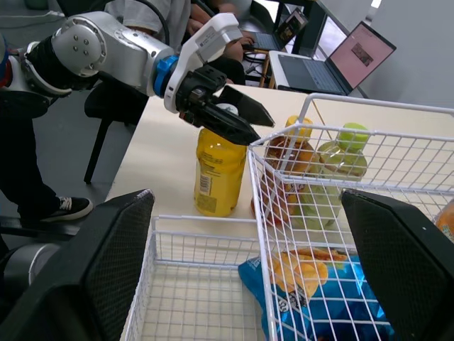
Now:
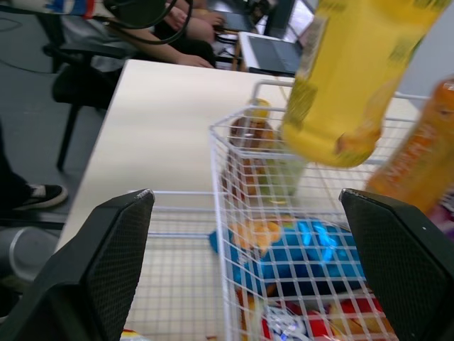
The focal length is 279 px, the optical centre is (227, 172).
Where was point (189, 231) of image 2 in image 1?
[216, 260]
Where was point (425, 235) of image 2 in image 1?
on the gripper
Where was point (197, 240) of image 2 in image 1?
[225, 271]
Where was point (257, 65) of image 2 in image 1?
[287, 83]
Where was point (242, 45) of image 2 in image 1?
[271, 63]
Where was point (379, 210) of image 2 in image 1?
on the gripper
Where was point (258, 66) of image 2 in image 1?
[288, 84]
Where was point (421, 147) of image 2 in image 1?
out of view
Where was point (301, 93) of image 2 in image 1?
moved
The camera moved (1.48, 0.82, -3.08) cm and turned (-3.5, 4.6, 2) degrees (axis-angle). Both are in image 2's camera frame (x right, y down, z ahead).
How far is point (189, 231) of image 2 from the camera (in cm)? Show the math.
In image 1: (216, 260)
Lens distortion: small
Without the rotation = (216, 260) rotated by (3.5, -4.6, -2) degrees = (197, 243)
Disparity in y = 243 - 231 = 12 px
Pixels from centre = 243 - 172 = 71 px
Depth = (focal length · move down - pixels from centre · move ahead) / disparity = (279 · 0.82 - 71 · (-3.08)) / 12 = (228.78 - (-218.68)) / 12 = 447.46 / 12 = 37.3 cm
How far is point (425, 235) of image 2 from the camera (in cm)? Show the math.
In image 1: it moves with the camera, so can't triangulate
Depth ≈ 6.6 cm
